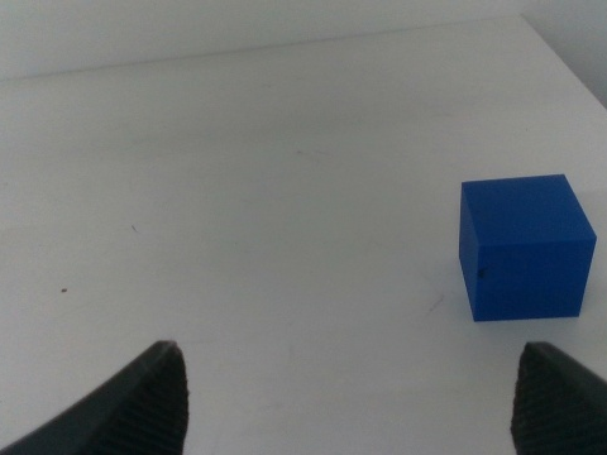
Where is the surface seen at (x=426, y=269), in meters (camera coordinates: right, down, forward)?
(0.069, 0.024, 0.317)

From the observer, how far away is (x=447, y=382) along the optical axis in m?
0.259

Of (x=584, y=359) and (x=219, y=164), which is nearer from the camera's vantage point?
(x=584, y=359)

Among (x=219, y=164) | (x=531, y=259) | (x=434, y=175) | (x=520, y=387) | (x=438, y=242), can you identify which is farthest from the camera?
(x=219, y=164)

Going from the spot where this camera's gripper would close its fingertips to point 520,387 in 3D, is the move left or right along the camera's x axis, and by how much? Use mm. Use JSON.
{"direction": "right", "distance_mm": 33}

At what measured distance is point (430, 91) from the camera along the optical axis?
0.484 metres

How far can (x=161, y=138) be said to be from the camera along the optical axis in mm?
479

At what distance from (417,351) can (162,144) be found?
11.40 inches

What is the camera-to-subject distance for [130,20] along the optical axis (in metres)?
0.597

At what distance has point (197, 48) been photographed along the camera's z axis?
2.012ft

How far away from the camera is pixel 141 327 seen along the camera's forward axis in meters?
0.313

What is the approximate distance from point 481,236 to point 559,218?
3.7 cm

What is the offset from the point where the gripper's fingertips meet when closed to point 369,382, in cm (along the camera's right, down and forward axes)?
(2.0, 4.1, 14.7)

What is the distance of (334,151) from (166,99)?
0.649 ft

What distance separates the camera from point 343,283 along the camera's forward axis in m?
0.318

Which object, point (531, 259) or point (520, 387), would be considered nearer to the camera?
point (520, 387)

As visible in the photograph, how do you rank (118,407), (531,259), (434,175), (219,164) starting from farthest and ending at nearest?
(219,164), (434,175), (531,259), (118,407)

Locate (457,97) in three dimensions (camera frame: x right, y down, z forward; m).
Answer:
(0.126, -0.107, 0.467)

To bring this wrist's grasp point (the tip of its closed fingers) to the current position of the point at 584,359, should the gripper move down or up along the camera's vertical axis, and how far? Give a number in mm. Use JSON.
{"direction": "down", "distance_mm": 29}

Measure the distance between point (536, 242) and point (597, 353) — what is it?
0.201 ft

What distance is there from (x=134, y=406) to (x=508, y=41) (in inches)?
21.49

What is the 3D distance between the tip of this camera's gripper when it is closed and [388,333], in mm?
172

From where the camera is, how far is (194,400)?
0.271m

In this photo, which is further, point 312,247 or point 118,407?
point 312,247

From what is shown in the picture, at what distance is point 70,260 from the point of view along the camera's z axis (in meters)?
0.366

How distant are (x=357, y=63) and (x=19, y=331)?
0.374 m

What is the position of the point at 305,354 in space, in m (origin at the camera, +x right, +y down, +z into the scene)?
(0.001, 0.063, 0.283)
